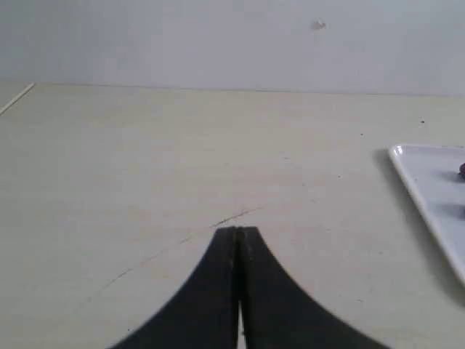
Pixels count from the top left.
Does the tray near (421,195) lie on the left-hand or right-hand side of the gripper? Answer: Hmm, right.
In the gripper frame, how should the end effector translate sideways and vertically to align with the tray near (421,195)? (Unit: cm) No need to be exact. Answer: Move 22 cm right and 12 cm down.
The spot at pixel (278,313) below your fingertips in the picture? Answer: Yes.
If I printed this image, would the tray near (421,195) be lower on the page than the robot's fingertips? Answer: No.
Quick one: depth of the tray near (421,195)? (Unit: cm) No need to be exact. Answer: It's roughly 43 cm from the lens.
